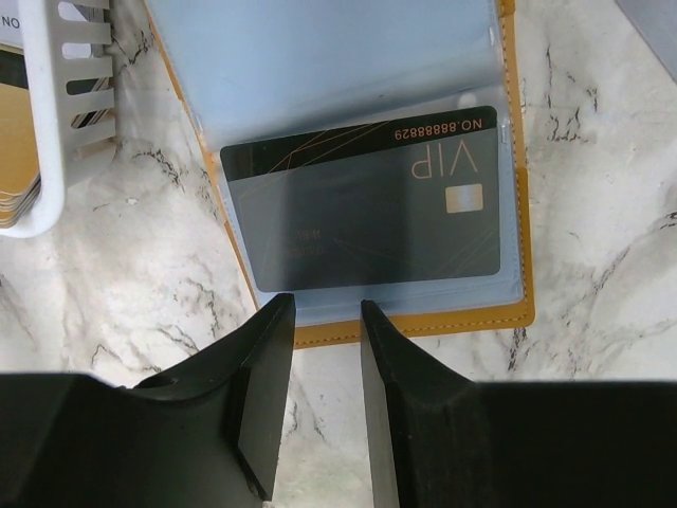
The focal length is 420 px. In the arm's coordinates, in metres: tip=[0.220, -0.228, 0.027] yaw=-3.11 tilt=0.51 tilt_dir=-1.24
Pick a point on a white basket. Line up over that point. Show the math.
White basket: at (46, 31)
Spot straight below the gripper: (325, 307)
Error right in the image ≈ -0.057 m
Error up in the image ≈ 0.088 m
Image right, in the arm's axes = (cos(yaw), sin(yaw)) = (cos(-3.11), sin(-3.11)) = (-1.000, -0.032)
Image up, in the arm's axes = (-sin(yaw), cos(yaw)) = (0.032, -1.000)
Move = error right * image right + error up * image up = -0.057 * (-1.000, -0.032) + 0.088 * (0.032, -1.000) = (0.060, -0.086) m
Goal = tip + move = (0.220, -0.228) + (0.060, -0.086) = (0.280, -0.314) m
Length of the move = sqrt(0.060^2 + (-0.086)^2) = 0.105 m
Lined up to begin with (within 0.02 m)? 0.105 >= 0.02, so no
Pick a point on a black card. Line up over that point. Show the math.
Black card: at (384, 201)
Spot straight below the gripper: (325, 307)
Error right in the image ≈ 0.021 m
Error up in the image ≈ 0.041 m
Image right, in the arm's axes = (cos(yaw), sin(yaw)) = (cos(-3.11), sin(-3.11)) = (-1.000, -0.032)
Image up, in the arm's axes = (-sin(yaw), cos(yaw)) = (0.032, -1.000)
Move = error right * image right + error up * image up = 0.021 * (-1.000, -0.032) + 0.041 * (0.032, -1.000) = (-0.020, -0.042) m
Goal = tip + move = (0.220, -0.228) + (-0.020, -0.042) = (0.200, -0.270) m
Length of the move = sqrt((-0.020)^2 + (-0.042)^2) = 0.047 m
Lined up to begin with (within 0.02 m)? 0.047 >= 0.02, so no
